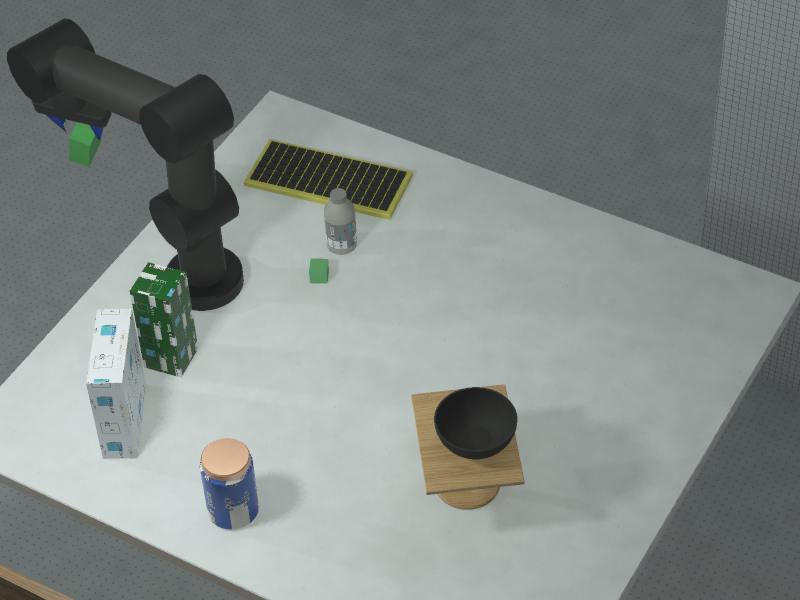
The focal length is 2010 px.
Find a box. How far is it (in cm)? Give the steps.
Pixel: (116, 383)
Edges: (116, 309), (116, 458)
Size in pixels = 458 − 309 = 149 px
Actual size ≈ 25.6 cm
Distance = focal length × actual size ÷ size in pixels = 2010 × 25.6 ÷ 149 = 345.3 cm
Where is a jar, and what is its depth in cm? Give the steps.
Pixel: (229, 483)
Edges: (203, 487), (255, 479)
Size in pixels = √((255 − 203)² + (487 − 479)²) = 53 px
Actual size ≈ 8.6 cm
Distance = focal length × actual size ÷ size in pixels = 2010 × 8.6 ÷ 53 = 326.2 cm
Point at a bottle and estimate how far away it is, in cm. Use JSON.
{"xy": [340, 223], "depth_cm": 368.7}
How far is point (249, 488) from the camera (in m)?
3.265
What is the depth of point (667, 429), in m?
3.438
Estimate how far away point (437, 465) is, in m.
3.241
